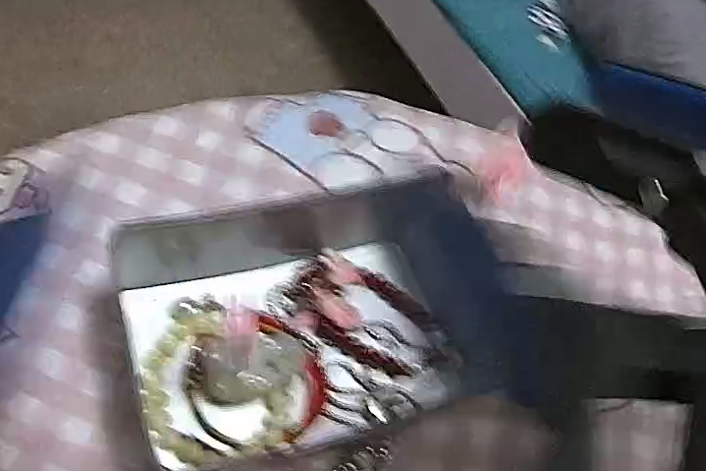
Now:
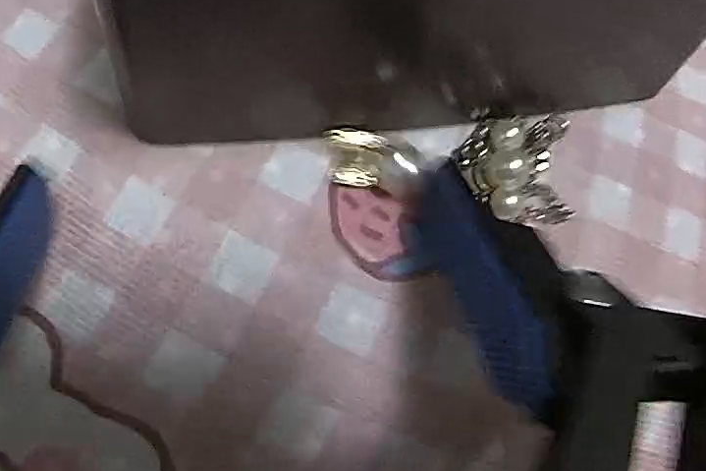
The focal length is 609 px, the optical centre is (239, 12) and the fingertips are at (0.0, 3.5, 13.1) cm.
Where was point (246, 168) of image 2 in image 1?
out of view
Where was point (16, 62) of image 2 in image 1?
[73, 450]
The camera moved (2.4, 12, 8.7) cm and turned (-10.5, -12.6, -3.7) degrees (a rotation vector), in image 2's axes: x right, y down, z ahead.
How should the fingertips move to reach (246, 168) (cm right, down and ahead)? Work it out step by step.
Match in image 1: out of view, so can't triangulate
Depth by eye ≈ 12.6 cm
Right of the camera = (x - centre x) · depth / focal length = (246 - 239) · 12.6 / 609 = 0.1 cm
Down from the camera = (y - centre y) · depth / focal length = (168 - 12) · 12.6 / 609 = 3.2 cm
From the fingertips = (right, down, depth) - fingertips = (0.1, 3.2, 12.6) - (0.0, 3.5, 13.1) = (0.1, -0.3, -0.5) cm
Between the fingers? yes
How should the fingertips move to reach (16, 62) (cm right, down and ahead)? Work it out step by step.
Match in image 1: (73, 450)
Lens distortion: too large to triangulate
Depth by eye ≈ 14.0 cm
Right of the camera ≈ -5.4 cm
Down from the camera ≈ 1.2 cm
From the fingertips = (right, down, depth) - fingertips = (-5.4, 1.2, 14.0) - (0.0, 3.5, 13.1) = (-5.4, -2.3, 0.9) cm
Between the fingers? no
